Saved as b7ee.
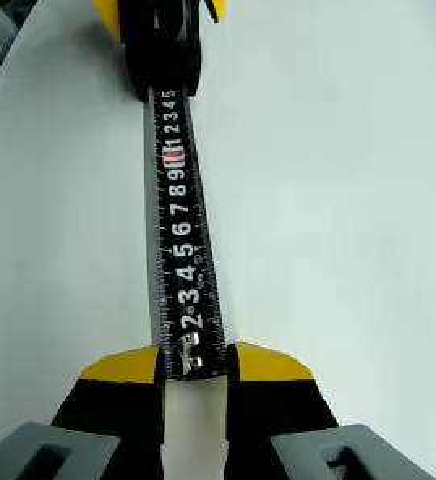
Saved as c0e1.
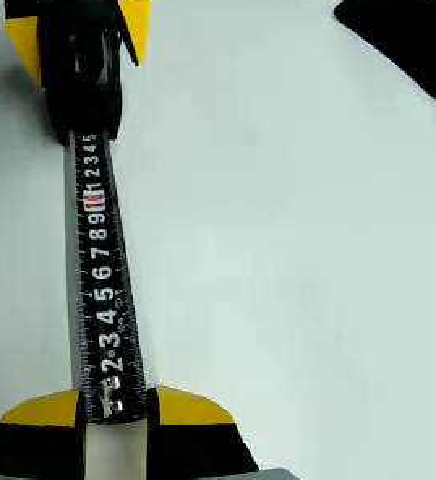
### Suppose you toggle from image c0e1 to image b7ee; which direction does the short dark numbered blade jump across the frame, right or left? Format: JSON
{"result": "right"}

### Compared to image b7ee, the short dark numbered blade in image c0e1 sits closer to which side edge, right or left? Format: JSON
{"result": "left"}

